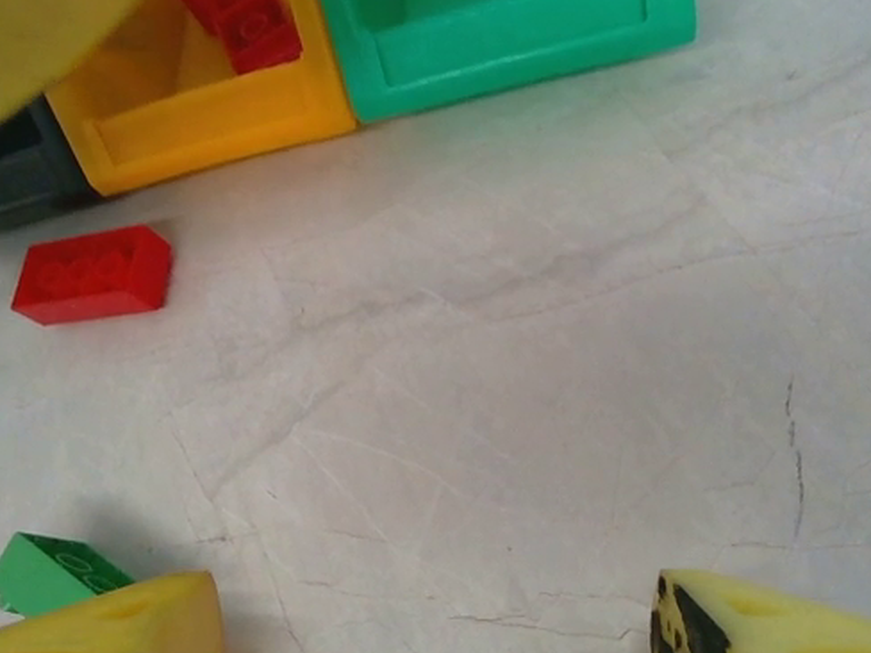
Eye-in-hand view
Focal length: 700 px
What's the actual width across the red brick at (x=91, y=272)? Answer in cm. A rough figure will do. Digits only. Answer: 4
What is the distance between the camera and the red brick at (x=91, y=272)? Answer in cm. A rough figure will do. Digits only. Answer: 29
